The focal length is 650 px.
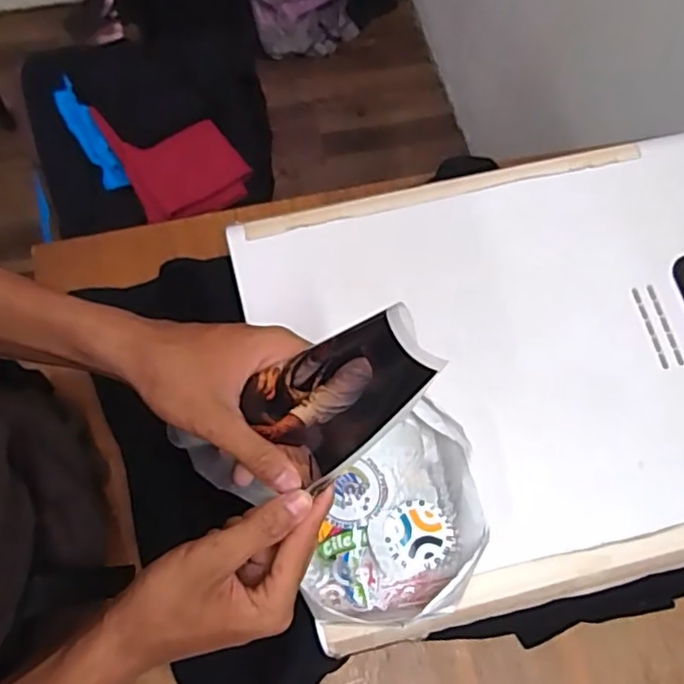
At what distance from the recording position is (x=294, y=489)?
36.7 cm

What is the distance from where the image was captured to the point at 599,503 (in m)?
0.548

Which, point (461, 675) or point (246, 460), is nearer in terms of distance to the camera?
point (246, 460)

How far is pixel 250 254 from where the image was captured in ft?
2.075

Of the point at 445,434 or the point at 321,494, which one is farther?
the point at 445,434

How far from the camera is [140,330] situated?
1.219ft

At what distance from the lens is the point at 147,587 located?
32.8 cm

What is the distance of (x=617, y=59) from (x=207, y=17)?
1.126m

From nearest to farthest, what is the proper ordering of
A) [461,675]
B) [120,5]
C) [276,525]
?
1. [276,525]
2. [461,675]
3. [120,5]

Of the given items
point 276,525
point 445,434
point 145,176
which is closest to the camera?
point 276,525

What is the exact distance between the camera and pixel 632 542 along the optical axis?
52.9cm

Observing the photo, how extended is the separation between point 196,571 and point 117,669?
66 mm

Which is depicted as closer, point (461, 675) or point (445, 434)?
point (445, 434)

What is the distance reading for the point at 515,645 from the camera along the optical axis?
646 millimetres

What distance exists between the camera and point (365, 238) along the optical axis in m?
0.634

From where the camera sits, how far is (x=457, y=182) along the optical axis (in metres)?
0.667

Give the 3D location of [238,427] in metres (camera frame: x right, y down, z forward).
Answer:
(-0.059, 0.050, 0.370)

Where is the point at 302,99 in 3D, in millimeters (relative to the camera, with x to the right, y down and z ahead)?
(-114, -677, 1933)

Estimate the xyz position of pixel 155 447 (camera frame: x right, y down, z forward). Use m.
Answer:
(-0.214, 0.123, 0.736)

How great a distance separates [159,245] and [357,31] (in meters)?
1.517

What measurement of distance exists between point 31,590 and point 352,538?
0.232 meters

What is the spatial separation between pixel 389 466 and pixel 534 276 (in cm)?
24.1

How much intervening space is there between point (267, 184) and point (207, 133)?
0.414 ft
